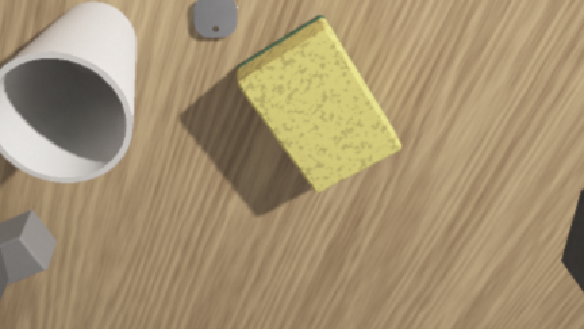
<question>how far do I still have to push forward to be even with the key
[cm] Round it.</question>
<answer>27 centimeters.</answer>
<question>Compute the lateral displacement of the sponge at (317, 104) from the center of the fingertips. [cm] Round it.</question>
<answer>5 centimeters to the right.</answer>
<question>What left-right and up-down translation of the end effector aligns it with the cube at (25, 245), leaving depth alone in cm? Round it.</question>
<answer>14 centimeters to the left / 20 centimeters down.</answer>
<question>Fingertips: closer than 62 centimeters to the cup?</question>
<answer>Yes.</answer>
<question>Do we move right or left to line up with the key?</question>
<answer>Left.</answer>
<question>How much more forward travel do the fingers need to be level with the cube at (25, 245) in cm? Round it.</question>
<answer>24 centimeters.</answer>
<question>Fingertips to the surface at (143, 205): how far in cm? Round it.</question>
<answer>34 centimeters.</answer>
